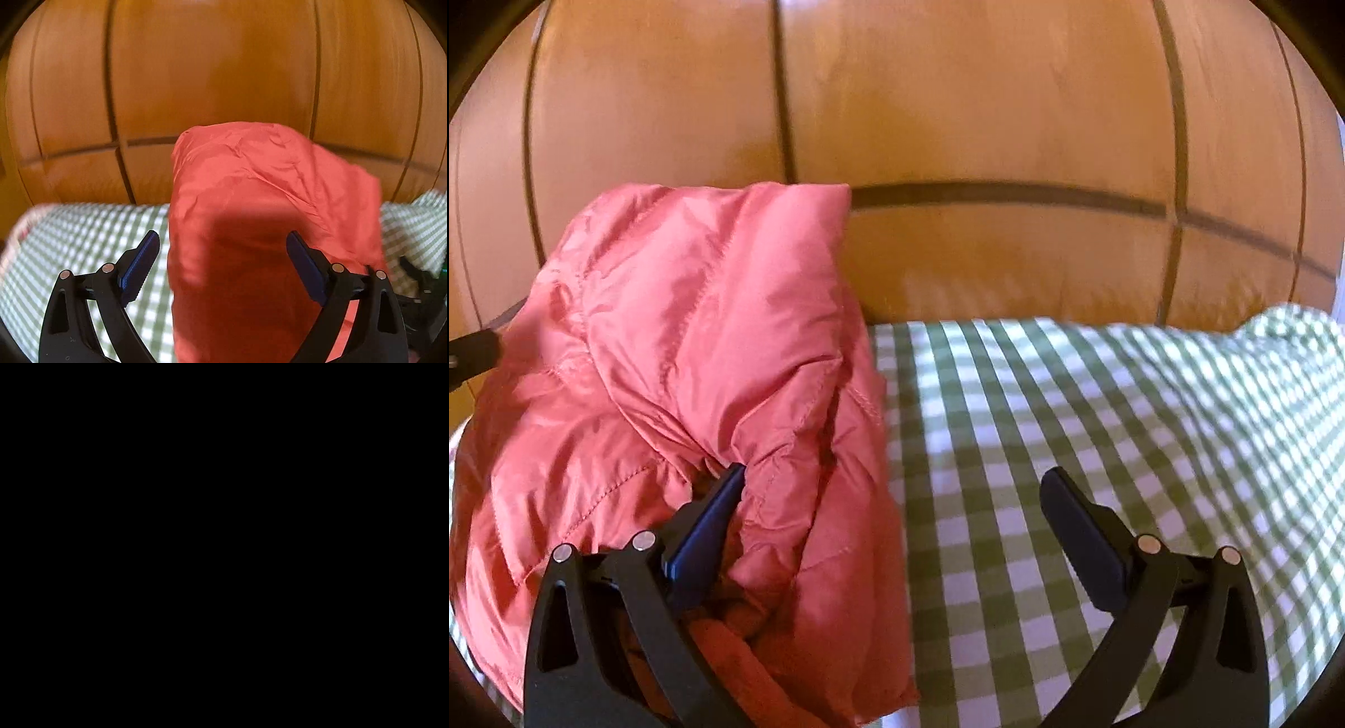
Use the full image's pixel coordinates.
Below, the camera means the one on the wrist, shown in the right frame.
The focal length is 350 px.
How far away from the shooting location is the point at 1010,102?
25.5 cm

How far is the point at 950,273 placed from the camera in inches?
14.50

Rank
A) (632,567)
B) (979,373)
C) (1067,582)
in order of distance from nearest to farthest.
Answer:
(632,567) < (1067,582) < (979,373)

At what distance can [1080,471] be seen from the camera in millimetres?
223

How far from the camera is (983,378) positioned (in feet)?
1.008

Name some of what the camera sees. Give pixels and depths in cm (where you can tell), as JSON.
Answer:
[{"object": "bare check cloth", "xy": [1121, 420], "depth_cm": 24.8}, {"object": "jacket", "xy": [684, 348]}]

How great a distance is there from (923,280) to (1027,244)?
0.125 meters

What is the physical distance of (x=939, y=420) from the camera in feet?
0.907

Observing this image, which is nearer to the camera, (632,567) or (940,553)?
(632,567)

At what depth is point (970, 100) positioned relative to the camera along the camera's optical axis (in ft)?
0.843

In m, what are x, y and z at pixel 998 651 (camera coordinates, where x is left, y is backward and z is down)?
(-0.055, -0.139, 0.149)

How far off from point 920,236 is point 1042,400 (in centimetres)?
20.6

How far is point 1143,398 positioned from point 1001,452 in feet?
0.503

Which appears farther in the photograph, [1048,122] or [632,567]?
[1048,122]

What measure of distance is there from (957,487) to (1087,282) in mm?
300

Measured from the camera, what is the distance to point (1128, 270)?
35.2 centimetres

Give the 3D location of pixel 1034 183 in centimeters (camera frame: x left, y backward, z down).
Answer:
(-14.5, -30.5, -20.3)

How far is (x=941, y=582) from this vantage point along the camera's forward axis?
180mm
